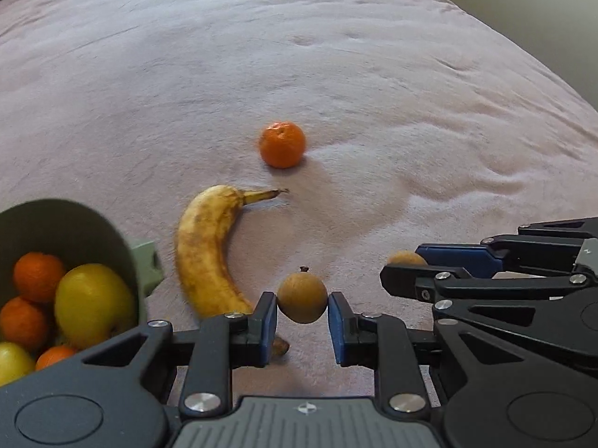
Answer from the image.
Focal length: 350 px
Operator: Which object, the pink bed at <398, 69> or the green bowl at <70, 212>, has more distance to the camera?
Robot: The pink bed.
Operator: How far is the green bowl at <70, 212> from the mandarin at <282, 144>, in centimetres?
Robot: 20.0 centimeters.
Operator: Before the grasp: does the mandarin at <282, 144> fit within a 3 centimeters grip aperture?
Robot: No.
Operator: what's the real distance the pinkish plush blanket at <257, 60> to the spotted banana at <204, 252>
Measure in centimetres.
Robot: 34.2 centimeters.
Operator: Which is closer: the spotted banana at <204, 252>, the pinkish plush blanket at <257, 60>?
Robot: The spotted banana.
